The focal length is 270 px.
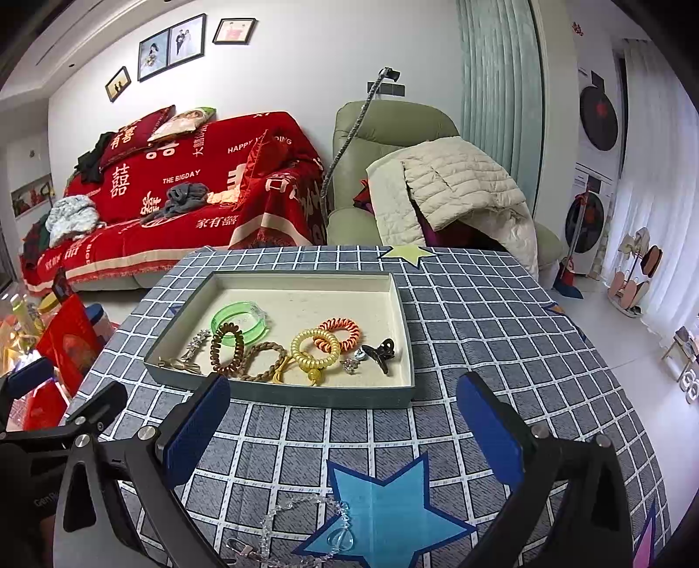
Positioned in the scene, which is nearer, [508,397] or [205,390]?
[205,390]

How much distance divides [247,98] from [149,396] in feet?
6.472

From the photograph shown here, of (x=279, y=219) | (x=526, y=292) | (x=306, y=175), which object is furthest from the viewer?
(x=306, y=175)

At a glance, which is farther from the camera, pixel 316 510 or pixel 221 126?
pixel 221 126

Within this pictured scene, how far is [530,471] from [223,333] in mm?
297

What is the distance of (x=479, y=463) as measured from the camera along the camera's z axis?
0.598ft

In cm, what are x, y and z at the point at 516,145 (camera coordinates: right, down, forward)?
(87.1, -76.7, 97.1)

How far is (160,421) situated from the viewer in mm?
214

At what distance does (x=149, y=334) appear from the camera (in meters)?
0.326

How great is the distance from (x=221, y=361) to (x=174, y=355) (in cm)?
7.2

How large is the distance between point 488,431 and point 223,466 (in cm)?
21.6

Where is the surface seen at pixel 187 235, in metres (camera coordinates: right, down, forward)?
(-0.700, -0.287, 1.053)

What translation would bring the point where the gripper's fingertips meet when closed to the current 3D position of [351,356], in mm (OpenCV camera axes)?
(10, 28, 169)

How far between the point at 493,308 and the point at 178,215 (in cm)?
141.2

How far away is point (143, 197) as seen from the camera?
1.414 meters

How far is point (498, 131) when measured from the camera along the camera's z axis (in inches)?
42.24

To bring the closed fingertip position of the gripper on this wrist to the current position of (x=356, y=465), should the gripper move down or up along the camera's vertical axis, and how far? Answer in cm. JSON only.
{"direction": "down", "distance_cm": 10.3}

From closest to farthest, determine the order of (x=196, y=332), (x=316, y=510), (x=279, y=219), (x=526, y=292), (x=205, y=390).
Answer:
(x=205, y=390) < (x=316, y=510) < (x=196, y=332) < (x=526, y=292) < (x=279, y=219)

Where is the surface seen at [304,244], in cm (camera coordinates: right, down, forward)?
(-14.3, -21.0, 101.4)

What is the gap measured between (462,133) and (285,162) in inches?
49.17

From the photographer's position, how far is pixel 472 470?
0.585 ft

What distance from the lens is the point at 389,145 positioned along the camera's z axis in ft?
3.993

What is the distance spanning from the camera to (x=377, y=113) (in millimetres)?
1158

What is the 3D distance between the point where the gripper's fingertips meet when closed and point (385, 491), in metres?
0.130

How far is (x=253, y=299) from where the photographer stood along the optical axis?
0.393 m

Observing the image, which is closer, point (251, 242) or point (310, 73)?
point (251, 242)

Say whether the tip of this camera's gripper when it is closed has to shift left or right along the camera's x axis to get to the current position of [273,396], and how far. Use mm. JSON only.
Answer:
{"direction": "left", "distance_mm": 66}
